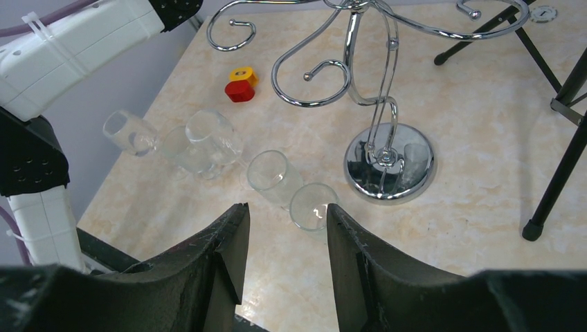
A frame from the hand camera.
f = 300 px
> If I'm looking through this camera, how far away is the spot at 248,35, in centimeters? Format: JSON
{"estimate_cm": 80.5}
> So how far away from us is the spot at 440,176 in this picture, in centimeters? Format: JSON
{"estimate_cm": 46.5}
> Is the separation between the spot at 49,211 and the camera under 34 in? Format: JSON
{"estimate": true}
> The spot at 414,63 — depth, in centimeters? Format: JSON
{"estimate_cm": 57.7}
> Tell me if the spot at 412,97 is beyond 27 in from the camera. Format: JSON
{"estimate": false}
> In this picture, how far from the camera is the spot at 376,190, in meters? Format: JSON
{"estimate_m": 0.474}
